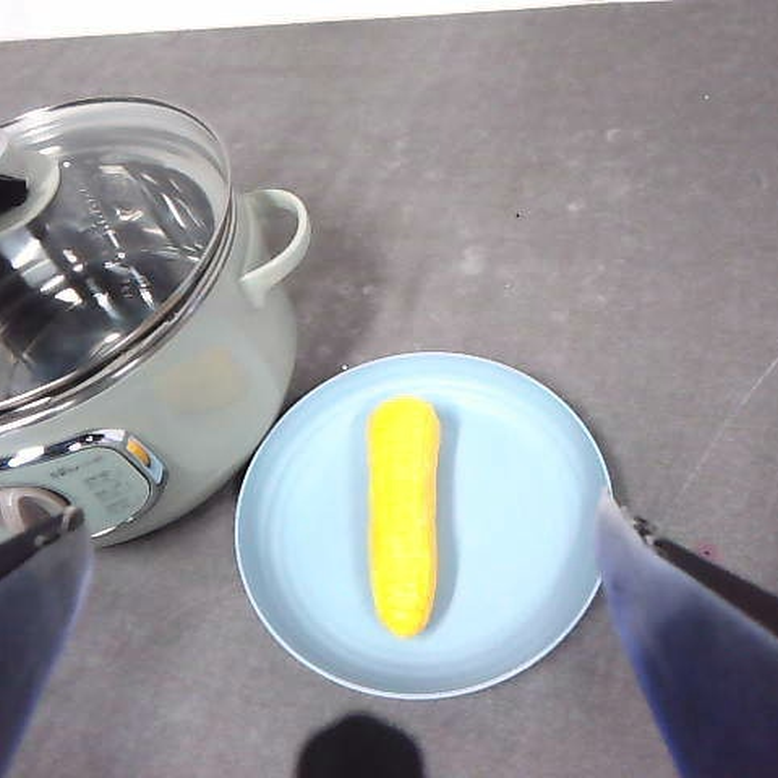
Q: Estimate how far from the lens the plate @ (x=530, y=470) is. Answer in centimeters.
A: ~40.9 centimeters.
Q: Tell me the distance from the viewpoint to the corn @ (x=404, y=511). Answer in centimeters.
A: ~37.1 centimeters.
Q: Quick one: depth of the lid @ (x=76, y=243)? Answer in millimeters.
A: ~493 millimeters.
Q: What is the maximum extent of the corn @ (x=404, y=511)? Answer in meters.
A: ~0.131 meters.
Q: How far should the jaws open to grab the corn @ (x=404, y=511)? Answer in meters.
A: ~0.035 meters.
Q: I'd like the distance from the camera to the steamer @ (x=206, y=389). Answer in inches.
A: ~14.9 inches.
